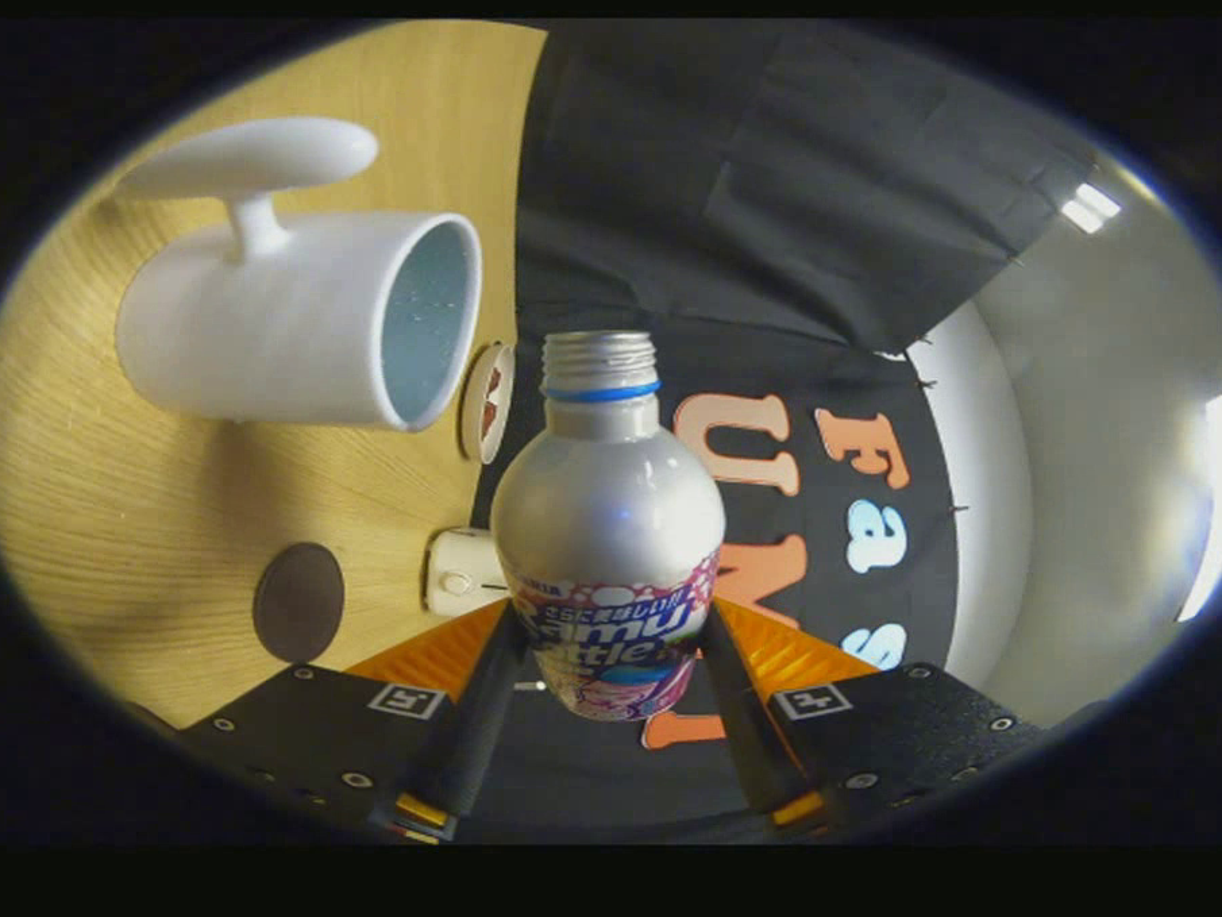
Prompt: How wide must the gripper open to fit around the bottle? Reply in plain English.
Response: Side to side, the width of the bottle is about 6.0 cm.

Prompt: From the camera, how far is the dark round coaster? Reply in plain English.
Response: The dark round coaster has a depth from the camera of 19.8 cm.

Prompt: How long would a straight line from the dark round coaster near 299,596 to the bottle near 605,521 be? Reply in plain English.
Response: The actual distance between the dark round coaster near 299,596 and the bottle near 605,521 is close to 21.6 cm.

